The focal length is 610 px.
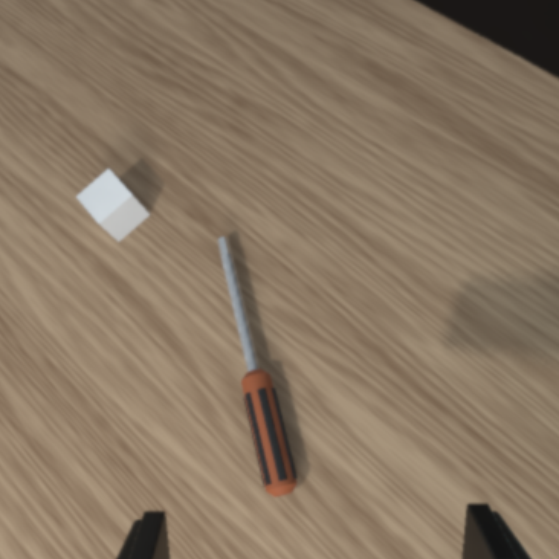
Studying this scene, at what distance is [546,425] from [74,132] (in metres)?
0.292

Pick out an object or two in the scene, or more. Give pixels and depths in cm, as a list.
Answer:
- block (112,205): 30.9 cm
- screwdriver (260,397): 26.6 cm

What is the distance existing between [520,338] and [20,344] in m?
0.245

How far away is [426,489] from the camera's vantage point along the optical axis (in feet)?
0.826

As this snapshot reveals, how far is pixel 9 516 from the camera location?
0.935 ft

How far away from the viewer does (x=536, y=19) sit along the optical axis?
72.9 cm

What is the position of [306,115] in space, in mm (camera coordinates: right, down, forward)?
(14, -86, 330)

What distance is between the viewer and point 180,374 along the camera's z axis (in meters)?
0.293

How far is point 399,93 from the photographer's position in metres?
0.322

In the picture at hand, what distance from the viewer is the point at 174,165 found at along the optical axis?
33.6 cm

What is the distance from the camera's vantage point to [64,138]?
0.359 m

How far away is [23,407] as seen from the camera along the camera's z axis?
0.997 ft

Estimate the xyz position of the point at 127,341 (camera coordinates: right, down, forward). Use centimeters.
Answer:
(-7.6, 3.1, 30.5)
